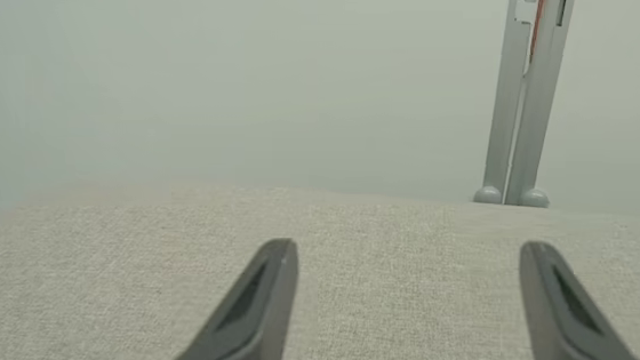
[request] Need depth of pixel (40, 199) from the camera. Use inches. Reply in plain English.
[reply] Pixel (40, 199) lies at roughly 19.6 inches from the camera.
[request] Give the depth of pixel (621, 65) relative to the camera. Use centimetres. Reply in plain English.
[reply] Pixel (621, 65) appears at a camera distance of 69.4 centimetres.
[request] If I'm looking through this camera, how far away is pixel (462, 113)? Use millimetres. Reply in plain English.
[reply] Pixel (462, 113) is at a depth of 753 millimetres.
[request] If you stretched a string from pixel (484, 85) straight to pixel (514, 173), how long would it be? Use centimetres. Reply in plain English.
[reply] The distance separating pixel (484, 85) and pixel (514, 173) is roughly 13.7 centimetres.
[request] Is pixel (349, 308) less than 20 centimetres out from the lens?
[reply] no
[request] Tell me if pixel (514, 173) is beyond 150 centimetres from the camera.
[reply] no
